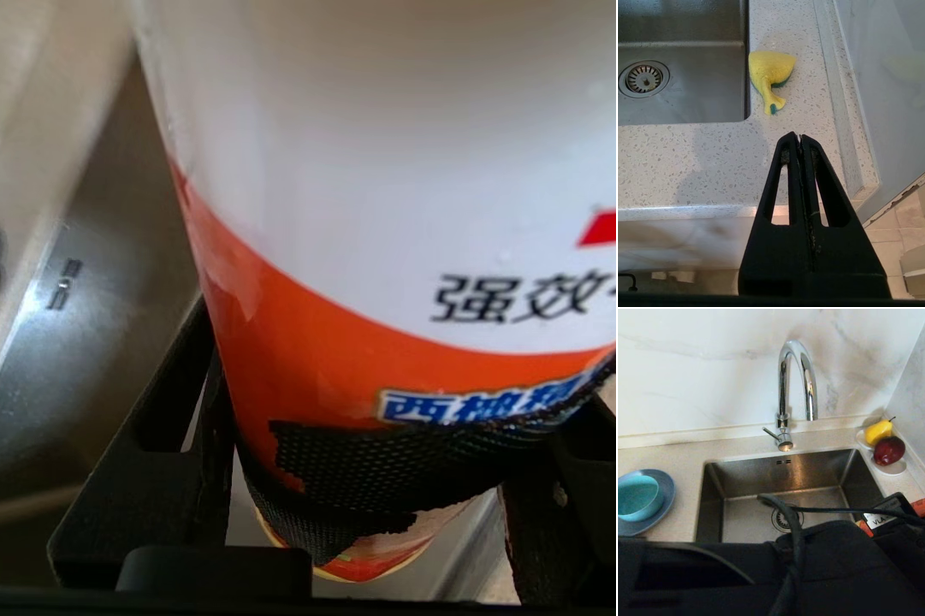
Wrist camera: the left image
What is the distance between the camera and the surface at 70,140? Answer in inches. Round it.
18
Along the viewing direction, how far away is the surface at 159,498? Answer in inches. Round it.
3
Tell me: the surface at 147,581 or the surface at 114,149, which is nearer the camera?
surface at 147,581
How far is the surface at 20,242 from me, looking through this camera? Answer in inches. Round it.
18
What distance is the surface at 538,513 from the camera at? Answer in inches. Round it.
3
